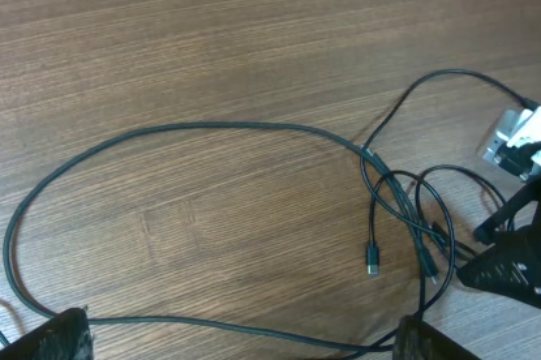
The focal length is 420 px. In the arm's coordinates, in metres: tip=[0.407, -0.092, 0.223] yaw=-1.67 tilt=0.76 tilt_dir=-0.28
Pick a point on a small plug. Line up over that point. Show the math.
Small plug: pixel (373, 258)
Where the gripper would land: (194, 317)
Offset right in the image ≈ 0.146 m
Offset up in the image ≈ 0.047 m
Image right, in the arm's axes = (cos(yaw), sin(yaw)) = (cos(-1.67), sin(-1.67)) = (-0.099, -0.995)
Image up, in the arm's axes = (-sin(yaw), cos(yaw)) = (0.995, -0.099)
Move = offset right × image right + offset up × image up = 0.146 × (-0.099, -0.995) + 0.047 × (0.995, -0.099) = (0.032, -0.150) m
Target = tip + move = (0.407, -0.092) + (0.032, -0.150) = (0.439, -0.242) m
Distance to move = √(0.032² + (-0.150)²) = 0.153 m
Lined up before the move (within 0.02 m)? 0.153 ≥ 0.02, so no
